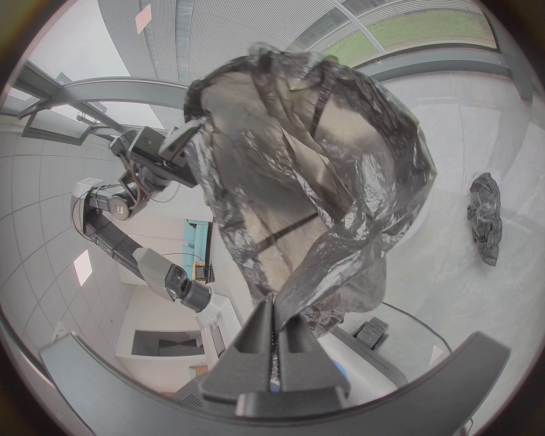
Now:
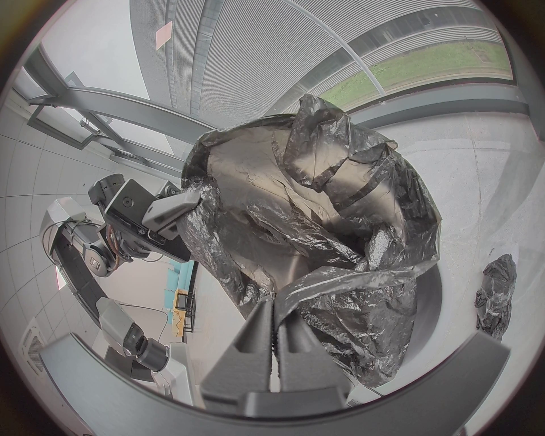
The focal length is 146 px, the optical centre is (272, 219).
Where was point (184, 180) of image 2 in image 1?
moved
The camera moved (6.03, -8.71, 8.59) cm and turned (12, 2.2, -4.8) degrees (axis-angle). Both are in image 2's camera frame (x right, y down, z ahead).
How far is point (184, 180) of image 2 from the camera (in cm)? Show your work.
Same point in image 1: it moved, so can't triangulate
Estimated depth ≈ 13.1 cm
